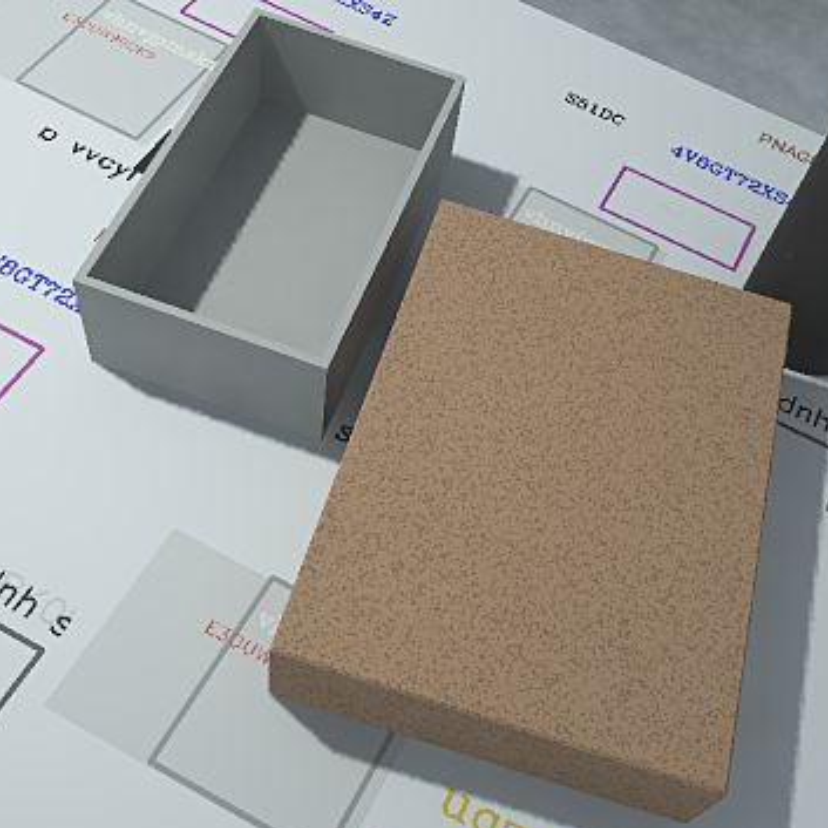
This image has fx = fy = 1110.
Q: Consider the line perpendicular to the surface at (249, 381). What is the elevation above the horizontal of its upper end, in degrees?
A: 0 deg
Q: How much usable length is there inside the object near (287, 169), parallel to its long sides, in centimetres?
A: 11.8 cm
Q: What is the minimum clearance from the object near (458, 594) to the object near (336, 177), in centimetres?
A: 0.8 cm
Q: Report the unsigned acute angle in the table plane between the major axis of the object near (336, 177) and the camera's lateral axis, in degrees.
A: 71 deg
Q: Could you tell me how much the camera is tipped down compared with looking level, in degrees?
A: 57 deg
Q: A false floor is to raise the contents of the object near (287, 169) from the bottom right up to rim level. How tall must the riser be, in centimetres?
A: 3.4 cm
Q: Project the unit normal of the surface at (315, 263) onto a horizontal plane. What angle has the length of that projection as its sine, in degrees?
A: 0 deg
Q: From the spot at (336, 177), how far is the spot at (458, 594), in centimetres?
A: 16.8 cm
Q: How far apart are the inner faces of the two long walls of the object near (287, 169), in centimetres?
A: 6.7 cm
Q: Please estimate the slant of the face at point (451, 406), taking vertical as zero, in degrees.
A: 90 deg
